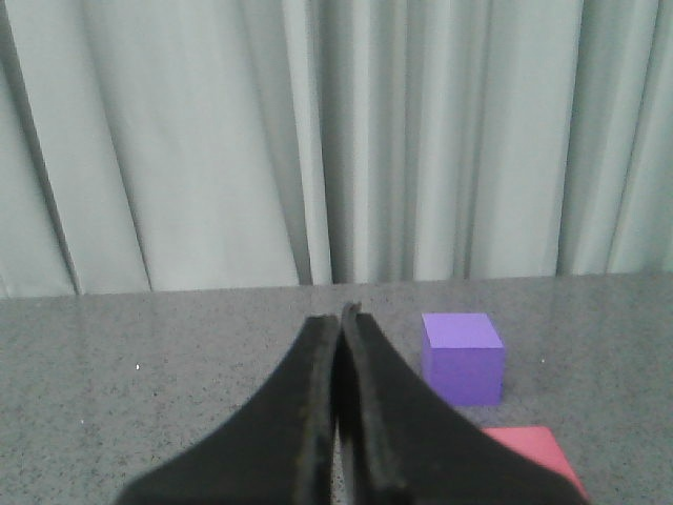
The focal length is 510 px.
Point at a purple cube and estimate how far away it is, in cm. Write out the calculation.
Position in the image: (464, 349)
Opposite edges: (463, 314), (463, 404)
Size in pixels = 404 - 314 = 90 px
Physical size ≈ 8.0 cm
Distance from the camera = focal length × physical size / size in pixels = 510 × 8.0 / 90 = 45.3 cm
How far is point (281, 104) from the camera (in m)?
0.651
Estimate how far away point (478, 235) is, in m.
0.719
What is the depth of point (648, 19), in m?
0.597
